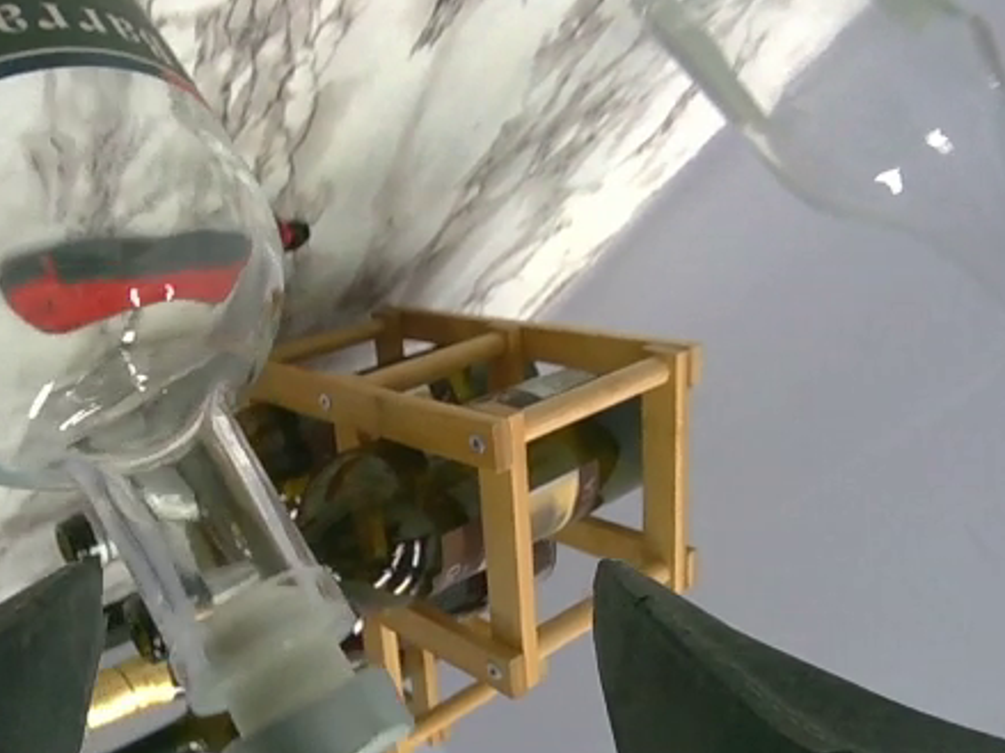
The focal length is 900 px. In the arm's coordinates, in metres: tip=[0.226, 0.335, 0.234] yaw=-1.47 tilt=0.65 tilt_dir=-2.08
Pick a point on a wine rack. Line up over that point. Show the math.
Wine rack: at (504, 497)
Where the gripper would land: (172, 292)
Gap right in the image: about 0.083 m
Gap up in the image: about -0.195 m
Image right, in the arm's axes = (cos(yaw), sin(yaw)) = (cos(-1.47), sin(-1.47)) = (0.101, -0.995)
Image up, in the arm's axes = (-sin(yaw), cos(yaw)) = (0.995, 0.101)
Move = gap right * image right + gap up * image up = 0.083 * (0.101, -0.995) + (-0.195) * (0.995, 0.101) = (-0.186, -0.102) m
Goal = tip + move = (0.226, 0.335) + (-0.186, -0.102) = (0.040, 0.233) m
Distance to move = sqrt((-0.186)^2 + (-0.102)^2) = 0.212 m
Already lined up (within 0.02 m)? 0.212 >= 0.02, so no
